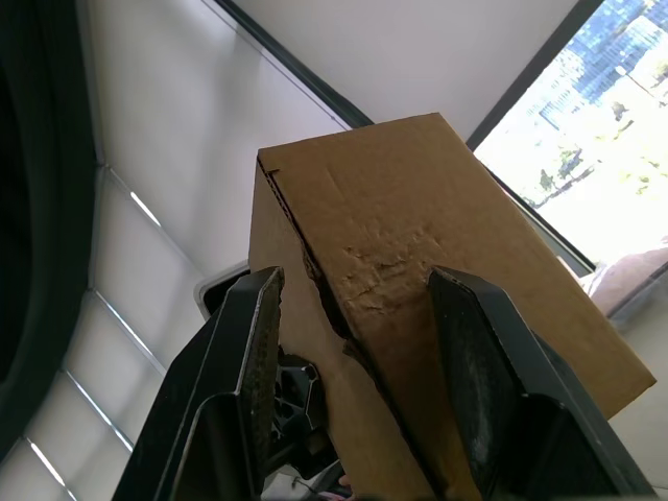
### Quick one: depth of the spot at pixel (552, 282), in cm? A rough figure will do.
11

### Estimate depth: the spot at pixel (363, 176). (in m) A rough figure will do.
0.12

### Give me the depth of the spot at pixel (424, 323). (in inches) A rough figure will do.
4

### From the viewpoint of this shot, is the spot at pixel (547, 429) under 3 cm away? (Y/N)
N

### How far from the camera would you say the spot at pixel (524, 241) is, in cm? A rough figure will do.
12

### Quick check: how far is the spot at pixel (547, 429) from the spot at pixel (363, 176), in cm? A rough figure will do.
8

